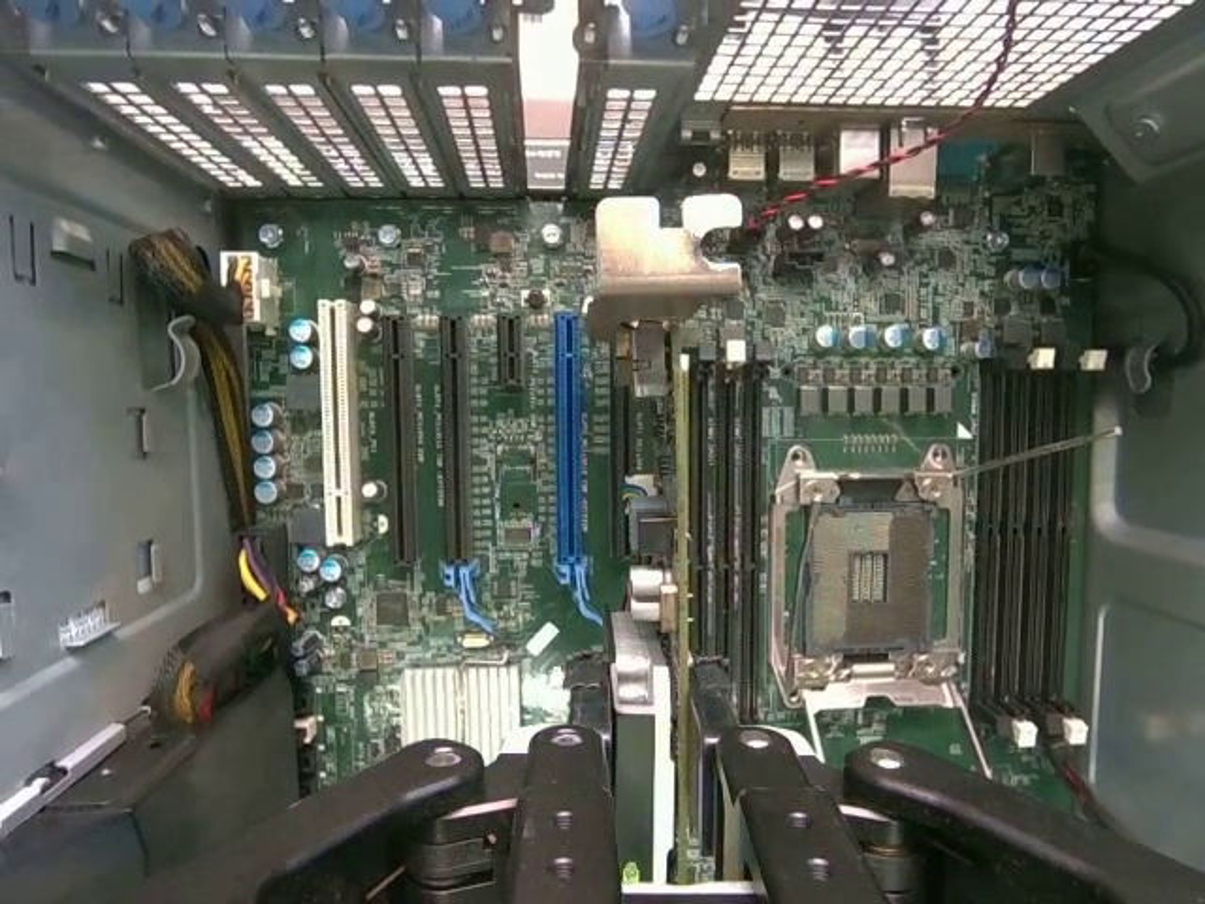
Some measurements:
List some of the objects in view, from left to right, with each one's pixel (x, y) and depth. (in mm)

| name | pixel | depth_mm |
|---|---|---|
| blue capacitor | [268, 492] | 263 |
| blue capacitor | [302, 358] | 261 |
| blue capacitor | [304, 332] | 260 |
| blue capacitor | [307, 560] | 266 |
| blue capacitor | [332, 569] | 268 |
| white PCI slot | [336, 317] | 254 |
| black PCIe slot | [400, 387] | 265 |
| black PCIe slot | [454, 351] | 266 |
| green motherboard | [464, 483] | 267 |
| black RAM slot | [509, 326] | 264 |
| blue PCIe slot | [571, 560] | 269 |
| black PCIe slot | [622, 451] | 276 |
| black PCIe slot | [703, 631] | 282 |
| black PCIe slot | [752, 403] | 277 |
| blue capacitor | [825, 338] | 274 |
| blue capacitor | [859, 338] | 275 |
| blue capacitor | [895, 338] | 276 |
| blue capacitor | [931, 339] | 277 |

